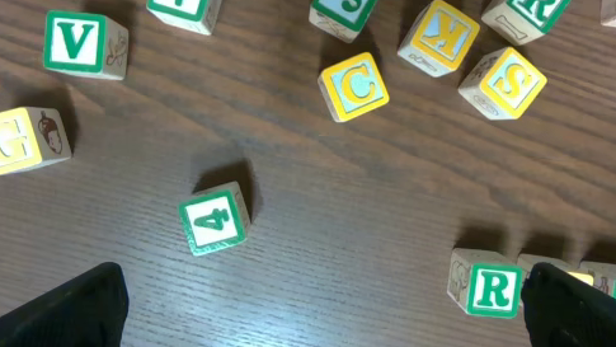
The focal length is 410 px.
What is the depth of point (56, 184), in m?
0.243
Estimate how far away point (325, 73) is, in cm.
22.2
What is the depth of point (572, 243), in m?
0.267
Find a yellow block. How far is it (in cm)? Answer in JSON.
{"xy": [351, 79], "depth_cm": 22.3}
